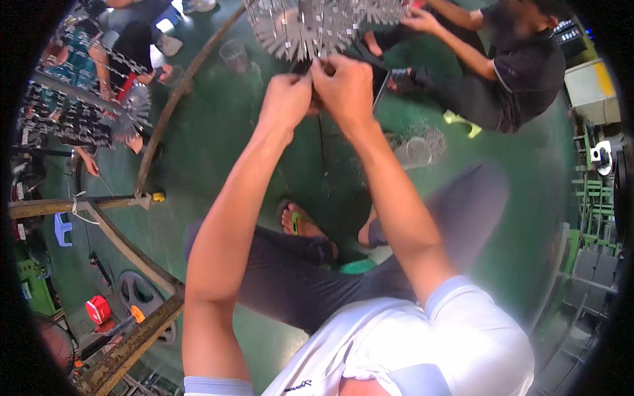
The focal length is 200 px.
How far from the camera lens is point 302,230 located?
690 mm

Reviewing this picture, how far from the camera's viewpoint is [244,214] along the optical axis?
23.6 centimetres

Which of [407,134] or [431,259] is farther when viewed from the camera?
[407,134]

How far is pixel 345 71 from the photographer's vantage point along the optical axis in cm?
23.1

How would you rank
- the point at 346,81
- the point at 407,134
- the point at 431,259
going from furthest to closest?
the point at 407,134, the point at 431,259, the point at 346,81

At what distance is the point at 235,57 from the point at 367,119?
2.219 ft

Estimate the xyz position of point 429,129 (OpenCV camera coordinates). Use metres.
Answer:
(0.483, -0.294, 0.770)

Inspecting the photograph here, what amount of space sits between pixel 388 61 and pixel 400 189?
0.735 meters

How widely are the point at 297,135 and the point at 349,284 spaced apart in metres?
0.552

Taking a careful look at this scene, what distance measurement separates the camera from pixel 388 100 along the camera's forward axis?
2.520 ft

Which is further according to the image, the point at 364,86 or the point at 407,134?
the point at 407,134

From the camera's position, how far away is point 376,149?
27.7 cm

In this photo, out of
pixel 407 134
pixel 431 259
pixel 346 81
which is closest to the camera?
pixel 346 81

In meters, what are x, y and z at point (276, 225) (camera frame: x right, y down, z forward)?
(-0.155, 0.104, 0.709)

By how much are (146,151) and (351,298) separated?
0.823 metres

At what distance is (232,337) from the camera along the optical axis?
0.209 metres

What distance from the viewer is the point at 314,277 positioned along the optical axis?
432mm

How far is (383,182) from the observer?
0.940 feet

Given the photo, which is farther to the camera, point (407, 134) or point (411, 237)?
point (407, 134)

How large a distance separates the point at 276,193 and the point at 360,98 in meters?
0.545

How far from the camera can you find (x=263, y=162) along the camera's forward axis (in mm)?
233

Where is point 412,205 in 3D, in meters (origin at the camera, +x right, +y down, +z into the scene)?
(0.140, 0.015, 0.285)

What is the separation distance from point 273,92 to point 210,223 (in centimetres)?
18.7
